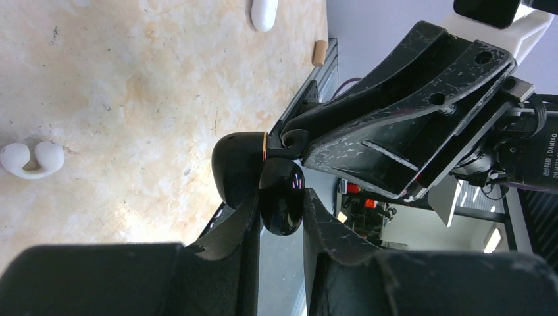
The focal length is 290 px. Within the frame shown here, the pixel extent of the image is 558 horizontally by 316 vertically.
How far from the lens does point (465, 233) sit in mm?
4821

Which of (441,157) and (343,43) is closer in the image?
(441,157)

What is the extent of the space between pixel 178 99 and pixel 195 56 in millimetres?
48

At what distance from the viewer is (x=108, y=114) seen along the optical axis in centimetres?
20.5

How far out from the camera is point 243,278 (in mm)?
72

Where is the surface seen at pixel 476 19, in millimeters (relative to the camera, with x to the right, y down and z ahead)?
(127, -91, 185)

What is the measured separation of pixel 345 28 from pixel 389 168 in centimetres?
65.1

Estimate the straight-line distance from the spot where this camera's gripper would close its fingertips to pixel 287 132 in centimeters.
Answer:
3.3

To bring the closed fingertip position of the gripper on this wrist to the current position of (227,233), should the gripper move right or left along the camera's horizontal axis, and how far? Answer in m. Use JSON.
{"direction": "left", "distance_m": 0.017}

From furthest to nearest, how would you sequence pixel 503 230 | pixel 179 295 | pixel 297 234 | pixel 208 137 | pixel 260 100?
pixel 503 230 → pixel 297 234 → pixel 260 100 → pixel 208 137 → pixel 179 295

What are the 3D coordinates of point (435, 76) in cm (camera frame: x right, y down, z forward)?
(9.4, -5.0, 17.4)

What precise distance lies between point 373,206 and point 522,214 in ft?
8.098

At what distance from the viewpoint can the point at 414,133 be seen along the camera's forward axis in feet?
0.578

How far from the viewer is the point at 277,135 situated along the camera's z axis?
1.594ft

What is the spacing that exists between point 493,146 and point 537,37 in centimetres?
8.2

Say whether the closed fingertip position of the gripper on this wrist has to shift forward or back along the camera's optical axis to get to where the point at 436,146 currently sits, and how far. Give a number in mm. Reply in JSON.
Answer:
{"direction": "forward", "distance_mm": 20}

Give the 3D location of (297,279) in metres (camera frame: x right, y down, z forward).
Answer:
(0.035, 0.300, 0.701)

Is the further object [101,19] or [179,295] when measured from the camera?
[101,19]

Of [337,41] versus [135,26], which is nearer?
[135,26]

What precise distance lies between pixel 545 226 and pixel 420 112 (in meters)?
4.843

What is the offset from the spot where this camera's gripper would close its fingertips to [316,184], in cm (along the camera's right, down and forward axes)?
(8.5, 4.9, 59.8)

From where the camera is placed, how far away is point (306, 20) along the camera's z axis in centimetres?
54.7

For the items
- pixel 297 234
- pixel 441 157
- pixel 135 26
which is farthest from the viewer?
pixel 297 234

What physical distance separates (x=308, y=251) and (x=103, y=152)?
0.174 m

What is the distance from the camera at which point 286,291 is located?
63.2 cm

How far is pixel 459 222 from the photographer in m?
4.969

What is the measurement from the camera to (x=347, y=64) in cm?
79.5
